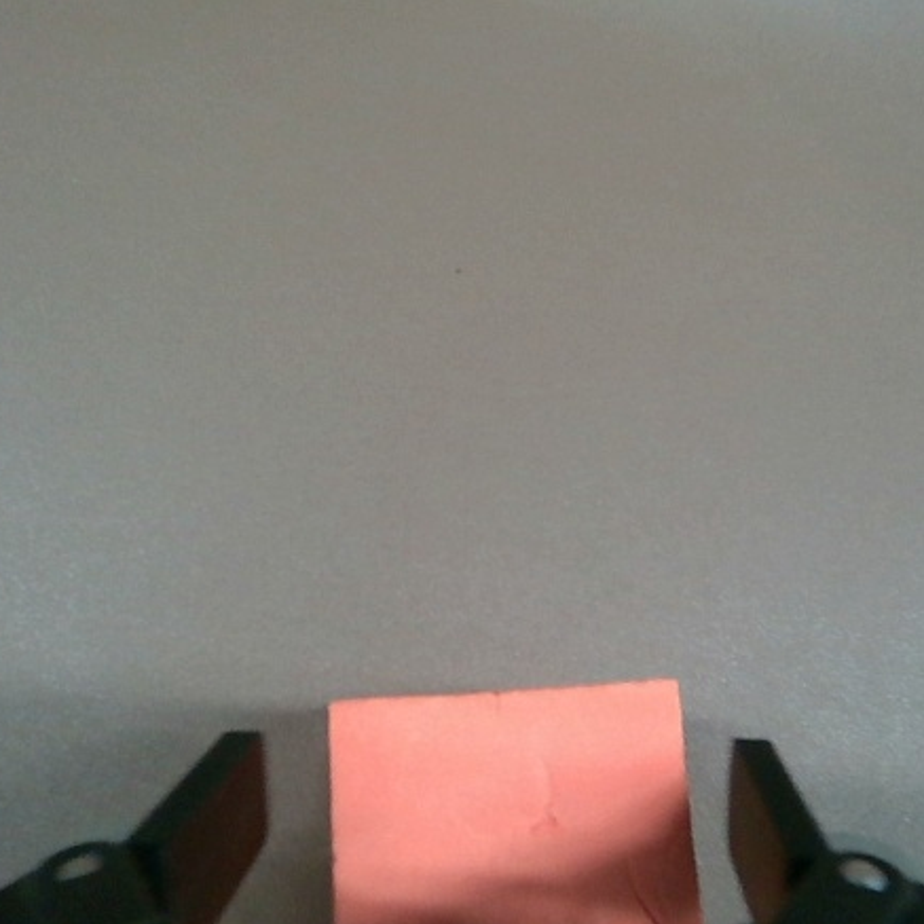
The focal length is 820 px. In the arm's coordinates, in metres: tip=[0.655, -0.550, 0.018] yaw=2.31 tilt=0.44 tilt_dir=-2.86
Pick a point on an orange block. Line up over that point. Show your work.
Orange block: at (512, 840)
Spot straight below the gripper: (498, 788)
Offset right in the picture ≈ -0.003 m
Offset up in the picture ≈ -0.006 m
Picture right, in the arm's axes = (cos(yaw), sin(yaw)) = (cos(2.31), sin(2.31)) = (-0.674, 0.739)
Picture up, in the arm's axes = (-sin(yaw), cos(yaw)) = (-0.739, -0.674)
Move = offset right × picture right + offset up × picture up = -0.003 × (-0.674, 0.739) + (-0.006) × (-0.739, -0.674) = (0.006, 0.002) m
Target = tip + move = (0.655, -0.550) + (0.006, 0.002) = (0.661, -0.548) m
Distance to move = √(0.006² + 0.002²) = 0.006 m
Lined up to begin with (within 0.02 m)? 0.006 < 0.02, so yes
